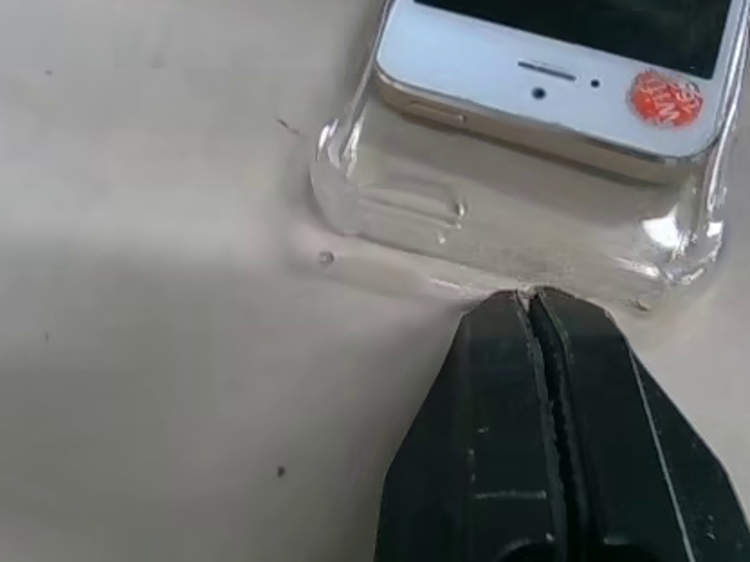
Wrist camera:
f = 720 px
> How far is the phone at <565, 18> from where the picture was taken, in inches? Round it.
5 inches
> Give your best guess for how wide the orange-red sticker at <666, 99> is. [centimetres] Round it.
1 centimetre
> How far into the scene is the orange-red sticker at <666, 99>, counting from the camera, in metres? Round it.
0.11 metres
